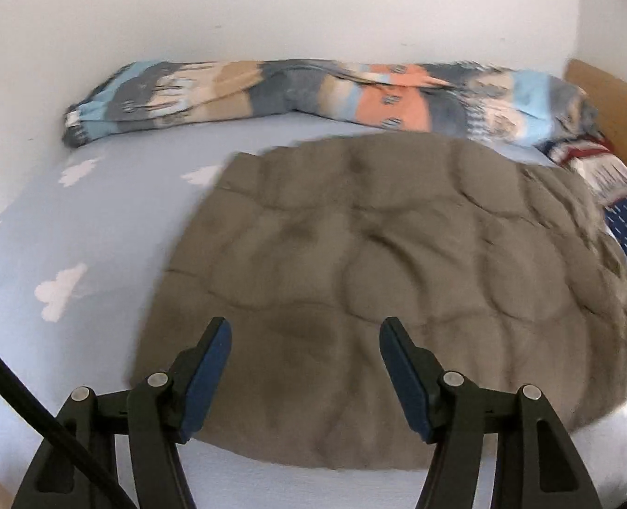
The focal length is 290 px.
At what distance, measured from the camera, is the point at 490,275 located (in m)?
0.164

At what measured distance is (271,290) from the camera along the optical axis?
0.173m

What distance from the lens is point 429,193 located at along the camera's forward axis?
19.9cm

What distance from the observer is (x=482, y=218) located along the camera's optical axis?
186 millimetres

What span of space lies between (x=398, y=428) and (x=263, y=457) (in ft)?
0.253

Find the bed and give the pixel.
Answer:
(53,235)

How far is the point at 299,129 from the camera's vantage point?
1.951 feet

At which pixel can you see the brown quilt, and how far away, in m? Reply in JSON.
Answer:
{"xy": [378, 291], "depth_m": 0.170}

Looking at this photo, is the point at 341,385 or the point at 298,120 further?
the point at 298,120

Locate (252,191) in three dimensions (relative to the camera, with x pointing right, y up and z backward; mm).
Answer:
(-52, 53, -236)

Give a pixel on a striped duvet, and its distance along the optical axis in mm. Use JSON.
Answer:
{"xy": [318, 91], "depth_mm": 597}

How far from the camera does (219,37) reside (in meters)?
0.840

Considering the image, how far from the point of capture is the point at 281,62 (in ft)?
1.984

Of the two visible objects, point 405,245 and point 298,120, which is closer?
point 405,245

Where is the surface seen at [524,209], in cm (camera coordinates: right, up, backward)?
(18.9, 3.9, -20.3)

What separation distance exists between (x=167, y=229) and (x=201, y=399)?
0.319m

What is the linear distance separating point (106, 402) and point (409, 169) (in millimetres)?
232

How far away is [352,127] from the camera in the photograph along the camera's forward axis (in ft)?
2.013

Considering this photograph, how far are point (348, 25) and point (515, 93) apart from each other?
2.103 ft

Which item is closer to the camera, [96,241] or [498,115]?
[96,241]
